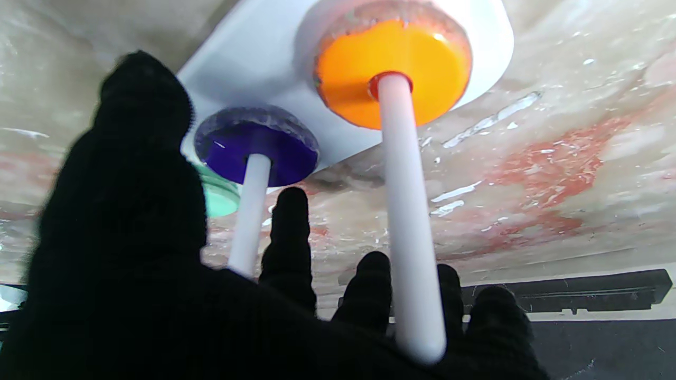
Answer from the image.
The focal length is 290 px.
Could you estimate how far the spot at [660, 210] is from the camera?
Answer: Depth: 0.275 m.
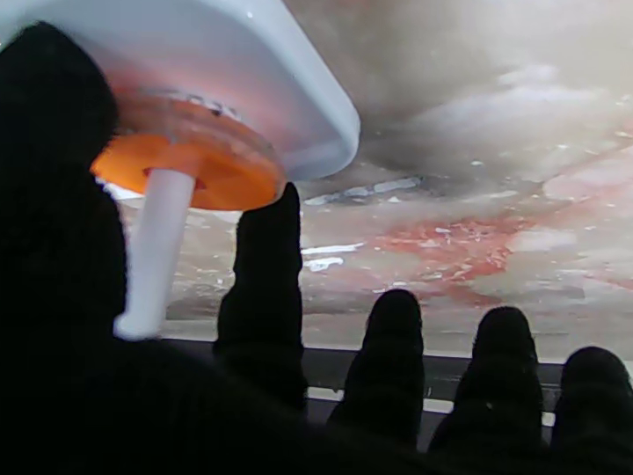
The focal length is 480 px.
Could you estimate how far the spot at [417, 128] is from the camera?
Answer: Depth: 0.129 m.
